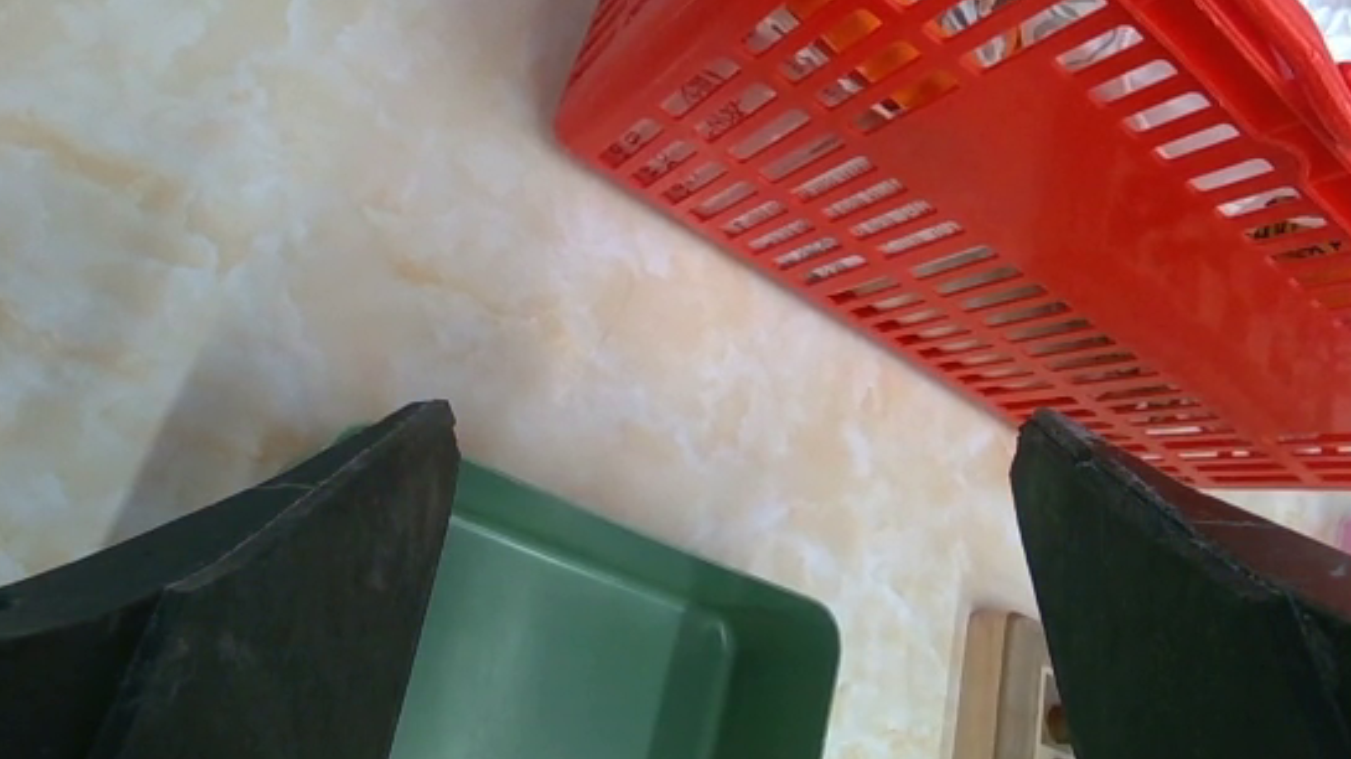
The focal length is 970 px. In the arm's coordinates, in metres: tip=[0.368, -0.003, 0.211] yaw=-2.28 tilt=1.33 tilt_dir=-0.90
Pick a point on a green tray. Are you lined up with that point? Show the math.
Green tray: at (613, 730)
Where the gripper would land if it went straight down: (341, 567)
Gap right in the picture ~ 0.099 m
Gap up in the picture ~ -0.046 m
Picture right, in the arm's axes = (cos(yaw), sin(yaw)) = (cos(-2.28), sin(-2.28)) = (-0.651, -0.759)
Picture up, in the arm's axes = (-sin(yaw), cos(yaw)) = (0.759, -0.651)
Move = gap right * picture right + gap up * picture up = 0.099 * (-0.651, -0.759) + (-0.046) * (0.759, -0.651) = (-0.099, -0.045) m
Target = tip + move = (0.368, -0.003) + (-0.099, -0.045) = (0.269, -0.048) m
Distance to move = sqrt((-0.099)**2 + (-0.045)**2) = 0.109 m
Lined up (within 0.02 m)? 0.109 >= 0.02, so no
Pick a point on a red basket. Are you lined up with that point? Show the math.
Red basket: at (1186, 259)
Where the gripper would land if it went straight down: (341, 567)
Gap right in the picture ~ 0.205 m
Gap up in the picture ~ 0.098 m
Picture right, in the arm's axes = (cos(yaw), sin(yaw)) = (cos(-2.28), sin(-2.28)) = (-0.651, -0.759)
Picture up, in the arm's axes = (-sin(yaw), cos(yaw)) = (0.759, -0.651)
Move = gap right * picture right + gap up * picture up = 0.205 * (-0.651, -0.759) + 0.098 * (0.759, -0.651) = (-0.059, -0.219) m
Target = tip + move = (0.368, -0.003) + (-0.059, -0.219) = (0.309, -0.222) m
Distance to move = sqrt((-0.059)**2 + (-0.219)**2) = 0.227 m
Lined up (within 0.02 m)? 0.227 >= 0.02, so no
